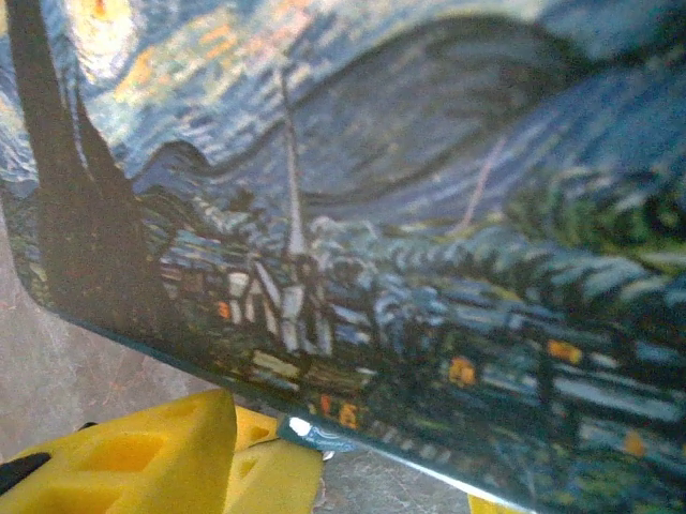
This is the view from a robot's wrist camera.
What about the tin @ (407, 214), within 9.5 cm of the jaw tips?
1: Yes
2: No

1

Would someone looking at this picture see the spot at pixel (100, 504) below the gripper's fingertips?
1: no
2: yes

2

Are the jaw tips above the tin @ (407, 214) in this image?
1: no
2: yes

1

